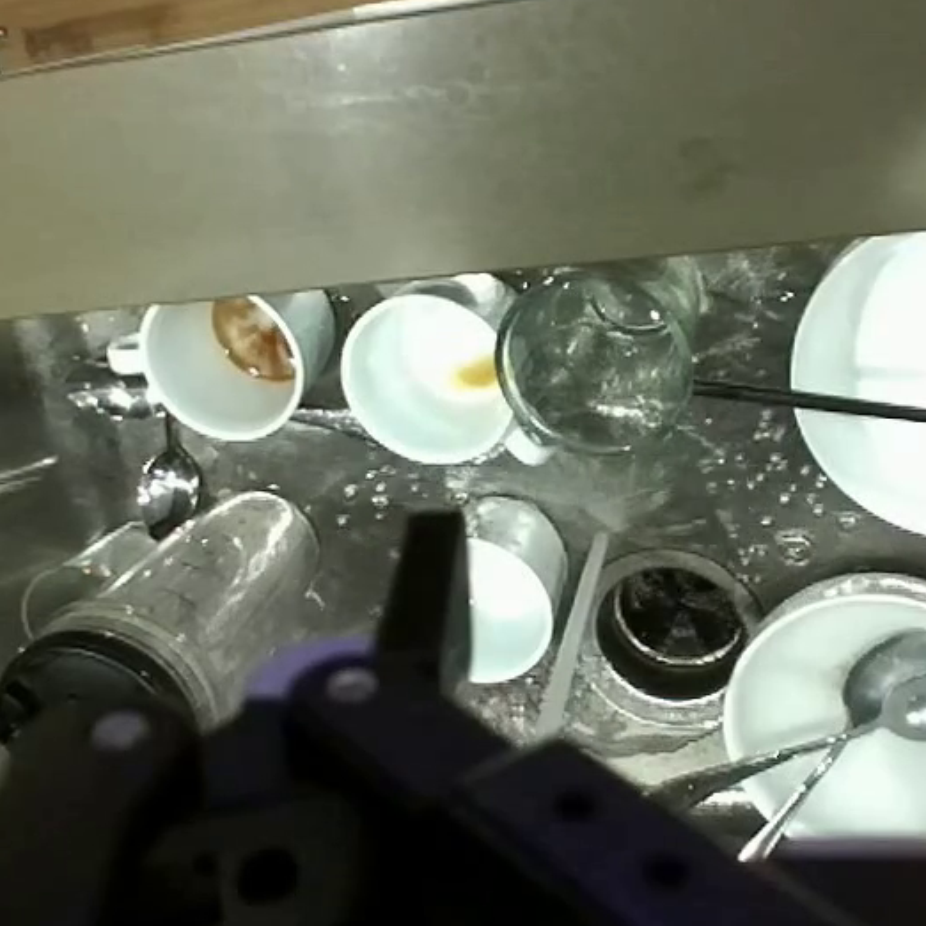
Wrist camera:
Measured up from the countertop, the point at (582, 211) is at 0cm.
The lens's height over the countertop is 45cm.
